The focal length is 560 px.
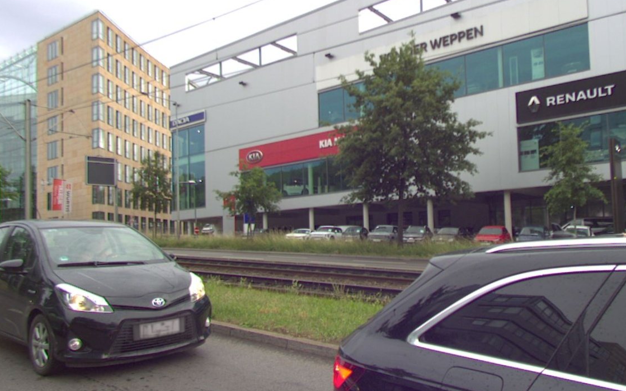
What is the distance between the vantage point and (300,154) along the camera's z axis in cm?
4899

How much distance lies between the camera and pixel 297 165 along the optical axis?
49409 mm

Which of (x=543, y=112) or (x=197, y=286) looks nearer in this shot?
(x=197, y=286)

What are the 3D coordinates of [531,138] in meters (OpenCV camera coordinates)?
(17.36, -4.43, 43.31)

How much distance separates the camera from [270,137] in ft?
171

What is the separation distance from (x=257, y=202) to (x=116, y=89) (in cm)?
4932

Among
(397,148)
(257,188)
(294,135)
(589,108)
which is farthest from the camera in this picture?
(294,135)

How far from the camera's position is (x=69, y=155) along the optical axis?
77.2m

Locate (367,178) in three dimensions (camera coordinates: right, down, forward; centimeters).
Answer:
(284, -85, 2889)

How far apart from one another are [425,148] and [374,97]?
4.75m

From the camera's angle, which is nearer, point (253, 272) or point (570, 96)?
point (253, 272)

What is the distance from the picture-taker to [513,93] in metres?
35.9

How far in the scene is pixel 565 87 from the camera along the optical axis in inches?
1316

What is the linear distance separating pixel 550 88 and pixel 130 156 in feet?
207

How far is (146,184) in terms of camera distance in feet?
156

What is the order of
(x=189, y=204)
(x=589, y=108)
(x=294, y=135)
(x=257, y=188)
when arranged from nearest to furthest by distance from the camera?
1. (x=589, y=108)
2. (x=257, y=188)
3. (x=294, y=135)
4. (x=189, y=204)

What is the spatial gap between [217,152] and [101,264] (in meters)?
52.0

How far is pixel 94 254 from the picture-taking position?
7375 mm

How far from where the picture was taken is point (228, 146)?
56.2m

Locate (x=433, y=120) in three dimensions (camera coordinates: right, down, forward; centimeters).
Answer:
(655, -395, 3001)

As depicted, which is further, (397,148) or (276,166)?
(276,166)

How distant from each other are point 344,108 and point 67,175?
58237 mm

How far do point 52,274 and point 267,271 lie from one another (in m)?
11.7
